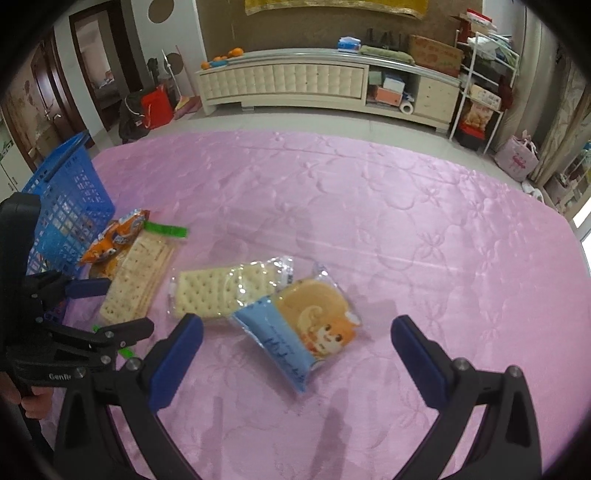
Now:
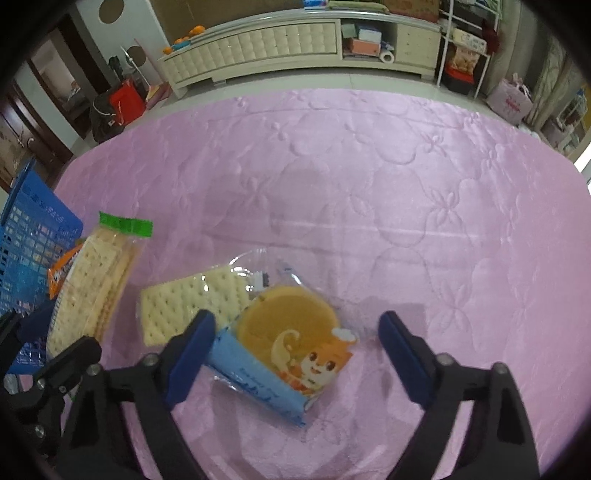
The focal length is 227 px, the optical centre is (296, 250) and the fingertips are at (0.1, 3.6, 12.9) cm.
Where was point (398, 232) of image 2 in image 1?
[392, 259]
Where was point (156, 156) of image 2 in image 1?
[199, 167]
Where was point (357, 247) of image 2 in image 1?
[360, 265]
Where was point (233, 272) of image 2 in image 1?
[265, 269]
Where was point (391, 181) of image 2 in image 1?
[392, 222]
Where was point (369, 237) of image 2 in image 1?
[370, 260]
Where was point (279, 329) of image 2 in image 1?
[308, 304]
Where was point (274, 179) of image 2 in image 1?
[302, 207]
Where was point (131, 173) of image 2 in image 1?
[172, 175]
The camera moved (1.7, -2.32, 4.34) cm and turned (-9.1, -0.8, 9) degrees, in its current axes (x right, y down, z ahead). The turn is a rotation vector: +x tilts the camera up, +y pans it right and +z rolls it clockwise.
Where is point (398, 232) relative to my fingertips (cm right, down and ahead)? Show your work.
In image 1: (392, 259)
Lens distortion: small
Corrected for the turn = (392, 259) rotated by (9.1, 0.8, -9) degrees = (394, 207)
Shift in y = 207 - 232 = -25 px
Pixels from centre = 207 - 250 = -43 px
Depth = (focal length × move down - pixels from centre × move ahead) / shift = (227 × (-2.32) - (-43) × 4.34) / (-25) = (-526.64 - (-186.62)) / (-25) = -340.02 / (-25) = 13.6 cm
Right of the camera ≈ 6.5 cm
Down from the camera ≈ -1.2 cm
From the fingertips = (right, down, depth) - fingertips = (6.5, -1.2, 13.6) - (0.1, 3.6, 12.9) = (6.4, -4.8, 0.7) cm
If I closed now, would that point be between the fingertips? no
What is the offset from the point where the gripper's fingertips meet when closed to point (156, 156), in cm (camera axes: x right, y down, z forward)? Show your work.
In image 1: (199, 167)
Lens distortion: too large to triangulate
Depth ≈ 21.5 cm
Right of the camera ≈ -16.7 cm
Down from the camera ≈ -11.2 cm
From the fingertips = (right, down, depth) - fingertips = (-16.7, -11.2, 21.5) - (0.1, 3.6, 12.9) = (-16.8, -14.8, 8.6) cm
If I closed now, would that point be between the fingertips? no
